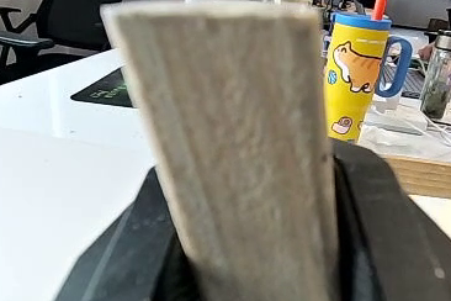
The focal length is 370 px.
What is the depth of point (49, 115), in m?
0.58
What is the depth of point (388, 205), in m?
0.06
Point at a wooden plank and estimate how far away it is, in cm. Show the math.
Pixel: (422, 178)
Edges: (430, 197), (435, 161)
Size in pixels = √((435 − 430)² + (197 − 161)²) = 36 px
True size ≈ 2.2 cm
Distance = focal length × true size ÷ size in pixels = 370 × 2.2 ÷ 36 = 22.6 cm
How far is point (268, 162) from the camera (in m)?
0.06
